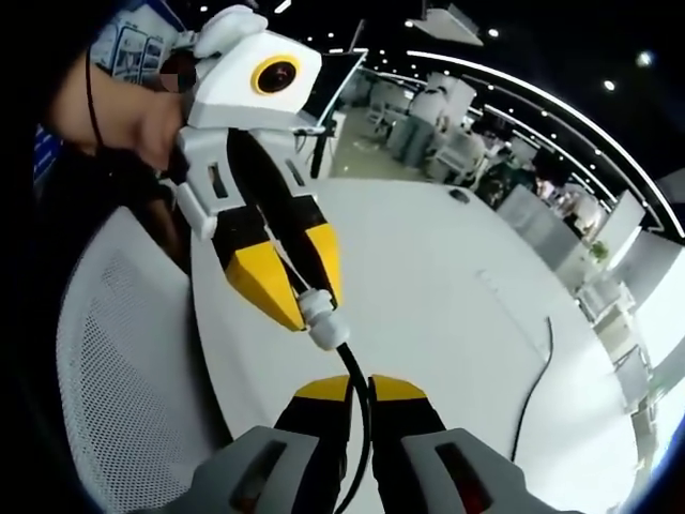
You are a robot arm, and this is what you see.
Distance of the spot at pixel <183, 274> from the lens? Use cm. Just the number.
=> 27.4
Please compute the straight-line distance between the spot at pixel <521, 362> and the spot at pixel <183, 274>. Use cm. Just the number.
=> 64.0
Camera distance of the spot at pixel <328, 162>? Use cm. Just the number.
=> 196.2
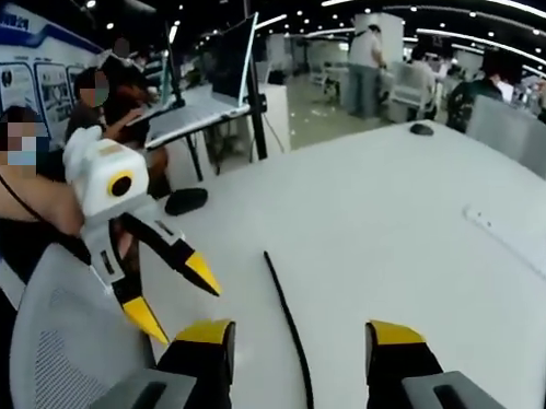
Distance of the spot at pixel <215, 260> from the lens? Use cm. Just the number.
=> 34.4
Please compute the straight-line distance between the spot at pixel <281, 360> and the spot at pixel <215, 260>. Use cm. Just the number.
=> 18.4
Camera distance of the spot at pixel <305, 110>? Use cm. Just the number.
=> 360.0
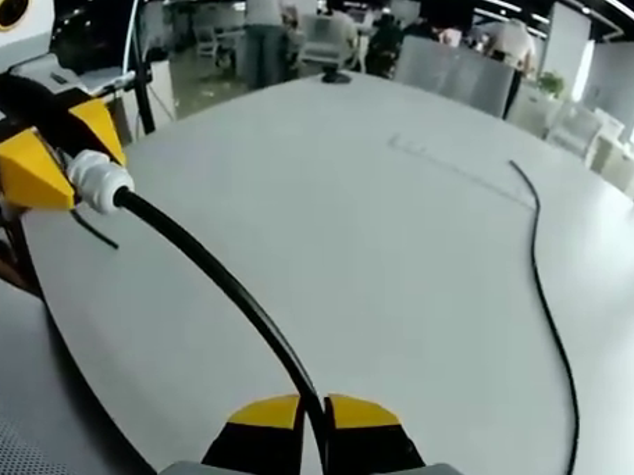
Distance of the gland near <98, 181> from the lens? Use cm. Just the number.
=> 8.5
Please compute the straight-line distance between the spot at pixel <356, 28> and the gland near <98, 181>. Use cm. Just the number.
=> 331.0
Camera distance of the spot at pixel <102, 378>? Use cm. Just the number.
=> 18.0
